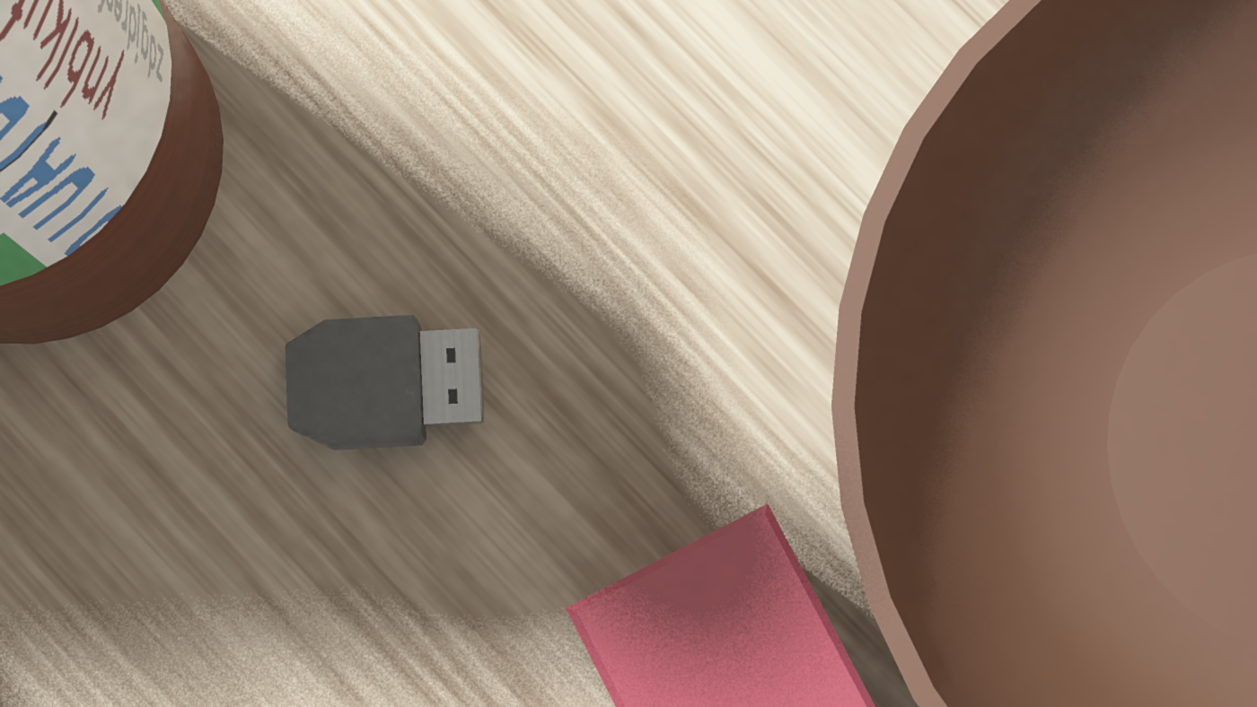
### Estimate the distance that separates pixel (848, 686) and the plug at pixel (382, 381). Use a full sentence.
Pixel (848, 686) and the plug at pixel (382, 381) sit about 8.6 centimeters from each other.

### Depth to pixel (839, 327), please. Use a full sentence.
As far as I can tell, pixel (839, 327) is 29.4 centimeters from the camera.

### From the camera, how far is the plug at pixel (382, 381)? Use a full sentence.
The range from the camera to the plug at pixel (382, 381) is 33.0 centimeters.

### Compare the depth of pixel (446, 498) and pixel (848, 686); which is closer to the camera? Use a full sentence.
Comparing pixel (446, 498) with pixel (848, 686), the nearer to the camera is pixel (848, 686).

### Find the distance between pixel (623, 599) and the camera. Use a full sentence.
Relative to the camera, pixel (623, 599) sits at a depth of 29.2 centimeters.

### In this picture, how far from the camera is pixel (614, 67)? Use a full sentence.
In this image, the depth of pixel (614, 67) is roughly 34.8 centimeters.

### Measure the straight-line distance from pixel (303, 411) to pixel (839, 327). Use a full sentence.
Pixel (303, 411) and pixel (839, 327) are 8.5 centimeters apart.

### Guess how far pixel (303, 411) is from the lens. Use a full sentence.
Relative to the camera, pixel (303, 411) sits at a depth of 33.1 centimeters.

